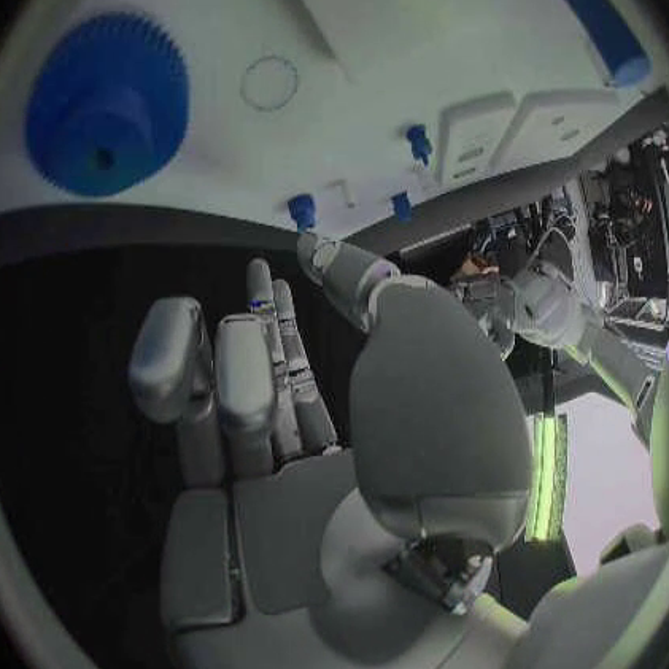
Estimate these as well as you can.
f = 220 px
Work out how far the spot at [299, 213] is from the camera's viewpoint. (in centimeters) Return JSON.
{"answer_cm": 16.3}
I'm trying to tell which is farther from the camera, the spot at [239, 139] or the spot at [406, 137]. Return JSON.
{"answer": "spot at [406, 137]"}
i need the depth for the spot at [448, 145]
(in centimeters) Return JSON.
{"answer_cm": 12.7}
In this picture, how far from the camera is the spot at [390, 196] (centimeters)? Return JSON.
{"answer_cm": 22.0}
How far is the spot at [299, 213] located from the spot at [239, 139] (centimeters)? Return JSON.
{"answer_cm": 8.0}
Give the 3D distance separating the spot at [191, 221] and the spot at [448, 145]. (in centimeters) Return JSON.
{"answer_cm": 20.2}
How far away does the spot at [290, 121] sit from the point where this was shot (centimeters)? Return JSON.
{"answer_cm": 8.7}
